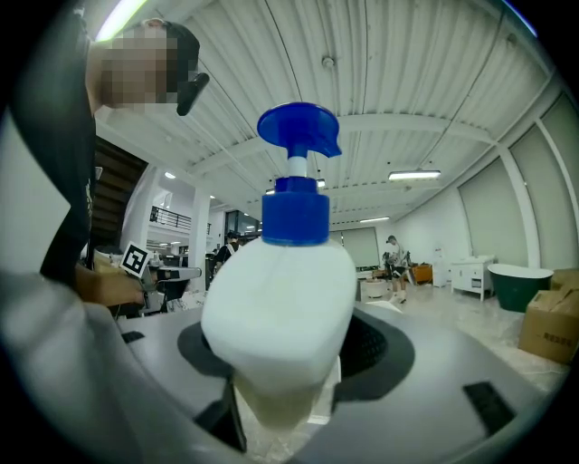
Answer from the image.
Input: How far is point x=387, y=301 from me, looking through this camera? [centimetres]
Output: roughly 278.4cm
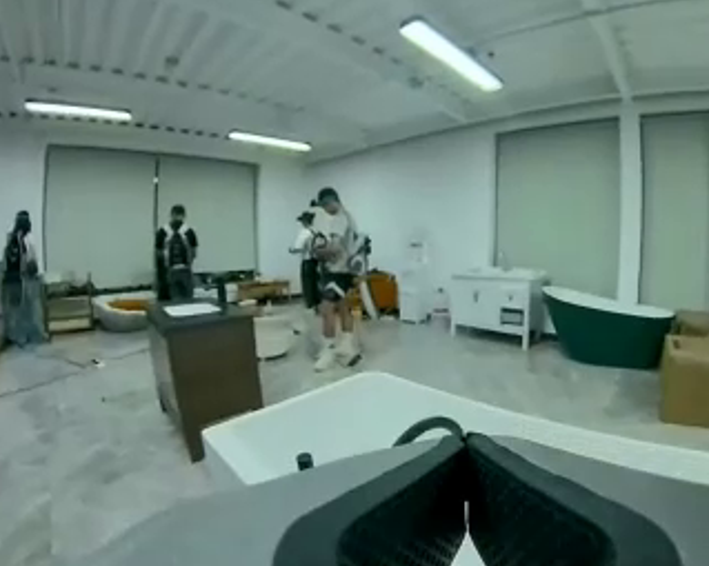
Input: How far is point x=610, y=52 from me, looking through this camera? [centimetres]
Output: roughly 175.0cm
